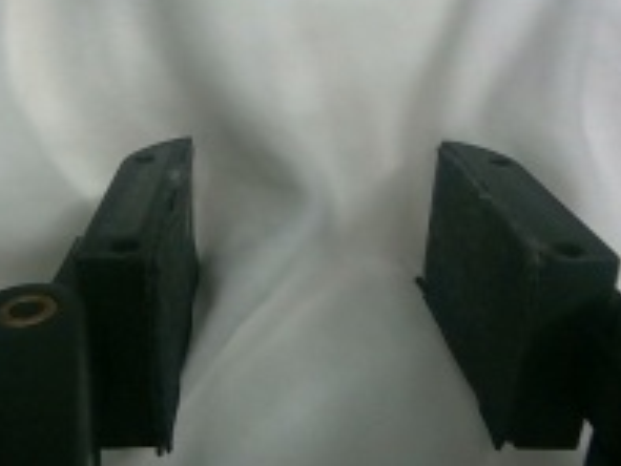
The distance between the lens and pixel x=480, y=338 is 8.8 cm.
Measured point to point, the fabric seen at x=342, y=1 and pixel x=282, y=244 are 4.1 cm apart.
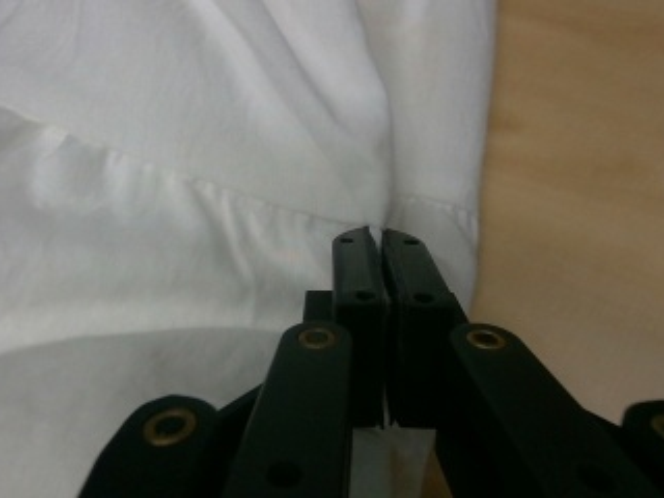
The distance between the lens and the garment seen at x=148, y=208 is 13.4 cm.
Measured point to point, pixel x=646, y=38 and the garment seen at x=148, y=208 are 17.5 cm apart.
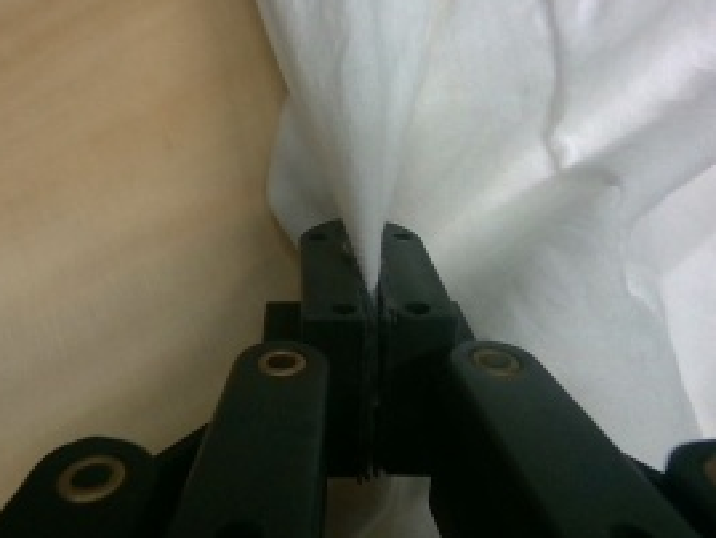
The distance between the lens and pixel x=246, y=400 is 6.5 cm.
Measured point to point, pixel x=491, y=155 and the fabric seen at x=429, y=107 are 1.8 cm apart.
